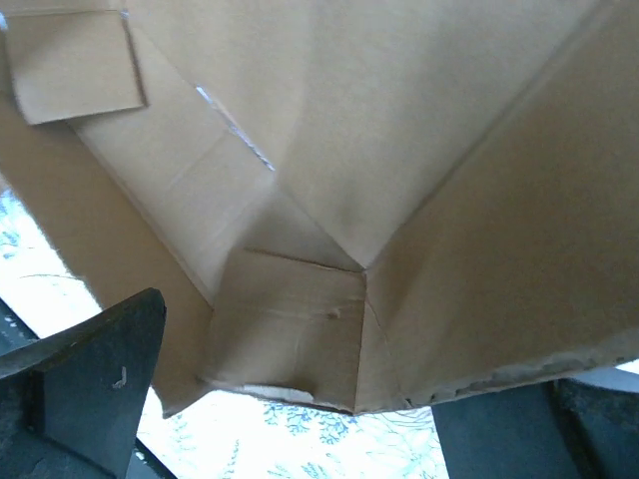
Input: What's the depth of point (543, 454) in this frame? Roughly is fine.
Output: 7 centimetres.
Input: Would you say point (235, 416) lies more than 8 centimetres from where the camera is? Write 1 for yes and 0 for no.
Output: 1
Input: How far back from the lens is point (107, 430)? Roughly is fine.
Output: 10 centimetres.
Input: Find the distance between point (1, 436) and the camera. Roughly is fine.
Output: 6 centimetres.
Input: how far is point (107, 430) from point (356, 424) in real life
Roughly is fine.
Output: 11 centimetres.
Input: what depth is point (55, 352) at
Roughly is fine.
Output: 8 centimetres.
